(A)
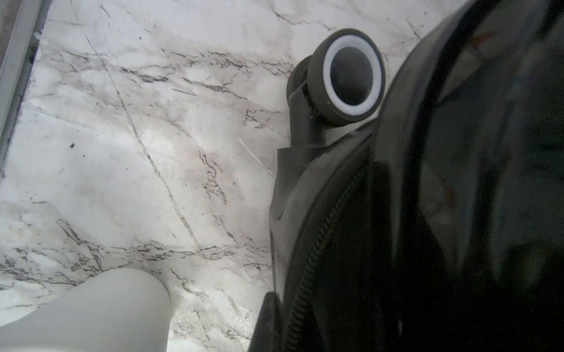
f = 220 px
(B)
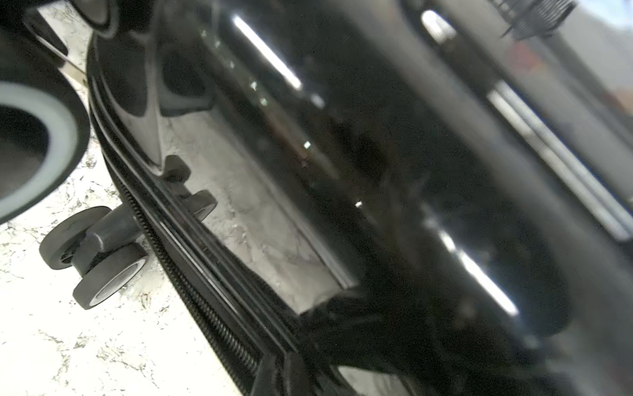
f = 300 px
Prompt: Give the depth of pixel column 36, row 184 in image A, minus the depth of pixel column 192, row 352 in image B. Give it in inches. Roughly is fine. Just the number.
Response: -4

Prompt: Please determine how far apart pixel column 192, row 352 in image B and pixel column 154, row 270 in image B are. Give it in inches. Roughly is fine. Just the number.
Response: 3

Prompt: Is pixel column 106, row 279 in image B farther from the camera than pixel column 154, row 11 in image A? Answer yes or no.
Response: yes

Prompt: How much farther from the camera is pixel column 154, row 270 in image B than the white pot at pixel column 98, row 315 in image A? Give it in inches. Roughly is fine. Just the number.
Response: 6

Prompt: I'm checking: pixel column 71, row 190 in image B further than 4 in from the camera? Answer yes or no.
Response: yes

